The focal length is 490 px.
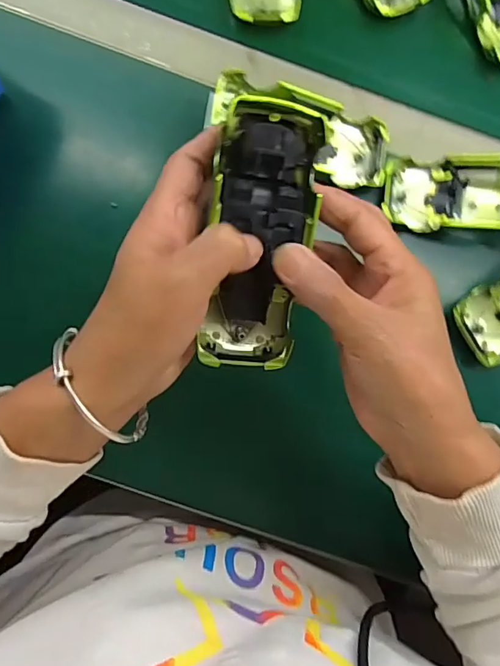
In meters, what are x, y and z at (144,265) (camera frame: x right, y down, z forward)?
(-0.046, -0.031, 0.216)

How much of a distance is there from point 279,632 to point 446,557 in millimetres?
93

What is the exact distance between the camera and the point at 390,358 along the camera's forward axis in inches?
8.73

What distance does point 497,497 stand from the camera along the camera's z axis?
0.233 m

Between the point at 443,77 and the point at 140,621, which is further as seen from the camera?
the point at 443,77

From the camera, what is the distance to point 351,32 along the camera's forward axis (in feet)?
1.285

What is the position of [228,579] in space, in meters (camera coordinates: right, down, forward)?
(-0.013, 0.147, 0.305)

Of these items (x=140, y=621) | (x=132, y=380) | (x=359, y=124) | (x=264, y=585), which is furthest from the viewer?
(x=359, y=124)

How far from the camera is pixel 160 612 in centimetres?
25.2

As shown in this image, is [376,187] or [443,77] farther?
[443,77]

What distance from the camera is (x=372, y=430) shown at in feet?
0.856

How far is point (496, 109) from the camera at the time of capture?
1.307 feet

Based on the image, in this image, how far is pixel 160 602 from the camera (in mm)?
259

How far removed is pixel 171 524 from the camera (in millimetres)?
368

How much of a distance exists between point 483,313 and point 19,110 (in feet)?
1.252

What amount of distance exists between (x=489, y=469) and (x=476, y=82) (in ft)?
1.081

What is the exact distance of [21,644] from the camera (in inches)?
8.61

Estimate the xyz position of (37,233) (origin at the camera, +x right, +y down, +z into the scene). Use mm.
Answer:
(-183, -87, 421)

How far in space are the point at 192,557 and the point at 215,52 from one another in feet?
1.181

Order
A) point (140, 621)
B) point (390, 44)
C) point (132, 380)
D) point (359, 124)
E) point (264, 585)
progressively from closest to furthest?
point (132, 380)
point (140, 621)
point (264, 585)
point (359, 124)
point (390, 44)

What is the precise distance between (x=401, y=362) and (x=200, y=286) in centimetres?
9.7
